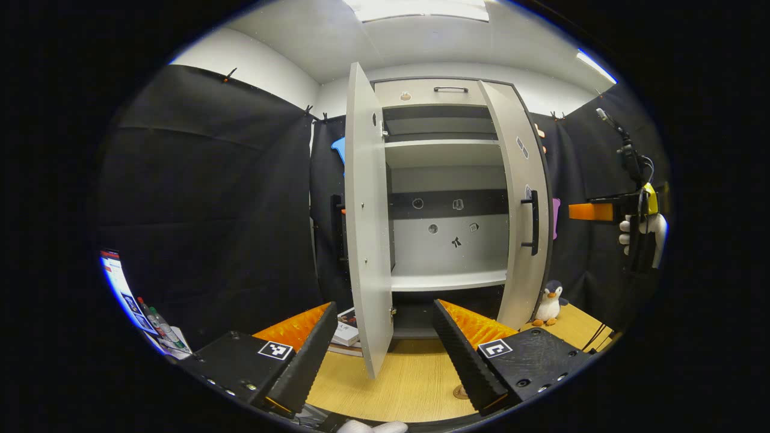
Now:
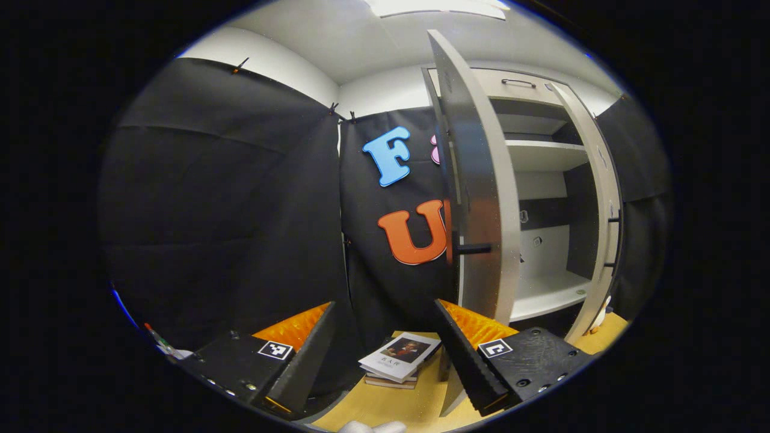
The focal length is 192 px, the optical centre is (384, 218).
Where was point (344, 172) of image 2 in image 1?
[315, 167]
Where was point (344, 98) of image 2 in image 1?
[322, 97]
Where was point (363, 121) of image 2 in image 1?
[334, 121]
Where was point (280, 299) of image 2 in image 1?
[256, 273]
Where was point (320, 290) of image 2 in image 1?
[291, 266]
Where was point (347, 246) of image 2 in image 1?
[315, 230]
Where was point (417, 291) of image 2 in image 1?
hidden
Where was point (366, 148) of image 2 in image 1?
[334, 145]
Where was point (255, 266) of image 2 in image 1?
[237, 243]
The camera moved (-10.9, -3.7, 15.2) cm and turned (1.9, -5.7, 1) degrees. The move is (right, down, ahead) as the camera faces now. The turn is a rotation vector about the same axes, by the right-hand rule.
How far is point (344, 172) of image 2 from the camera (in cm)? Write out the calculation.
Match in image 1: (315, 167)
Lens distortion: too large to triangulate
Depth by eye ≈ 98.4 cm
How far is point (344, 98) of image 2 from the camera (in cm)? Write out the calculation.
Match in image 1: (322, 97)
Lens distortion: too large to triangulate
Depth by eye ≈ 146.3 cm
